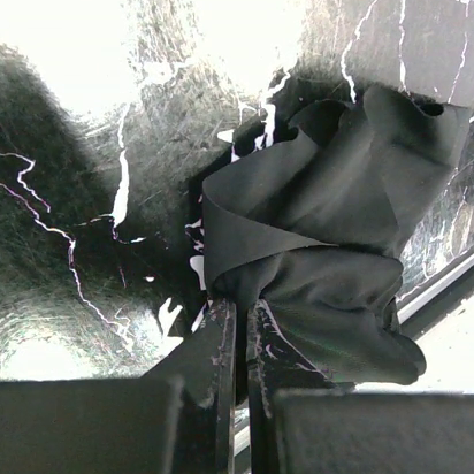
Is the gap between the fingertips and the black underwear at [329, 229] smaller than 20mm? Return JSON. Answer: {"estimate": false}
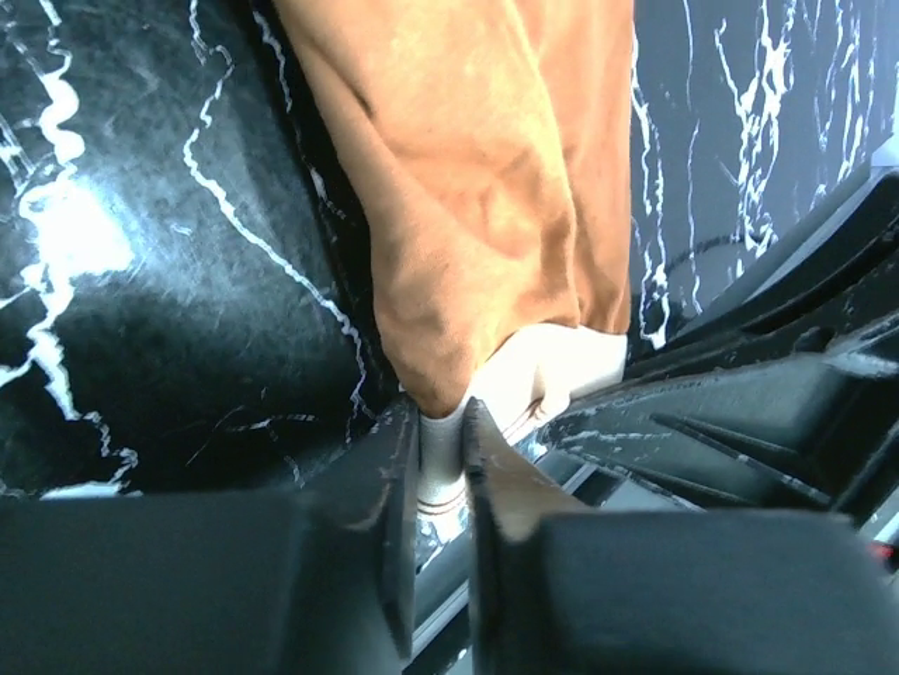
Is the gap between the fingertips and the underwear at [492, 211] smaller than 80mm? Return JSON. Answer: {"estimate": true}
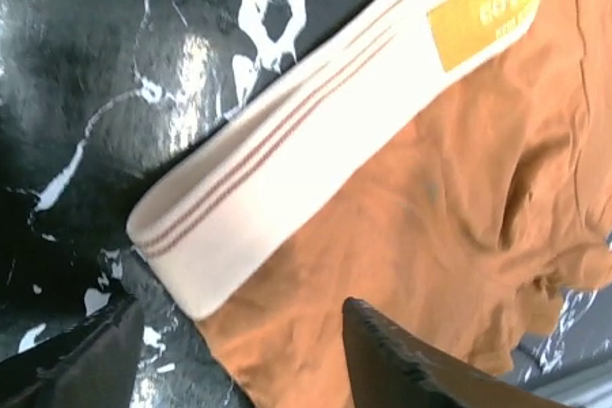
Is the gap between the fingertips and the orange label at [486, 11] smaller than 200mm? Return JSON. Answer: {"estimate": true}
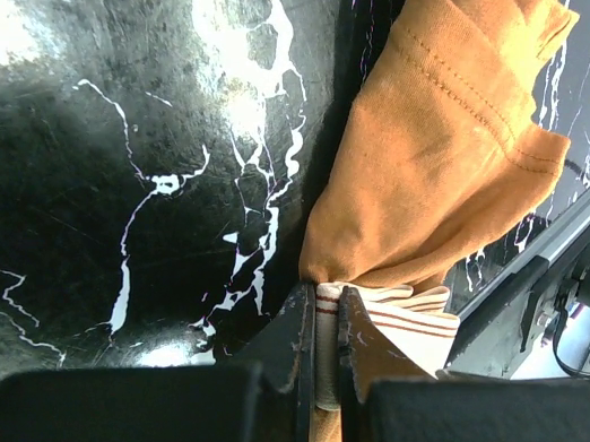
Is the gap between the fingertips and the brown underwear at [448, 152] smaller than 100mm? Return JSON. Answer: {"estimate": true}
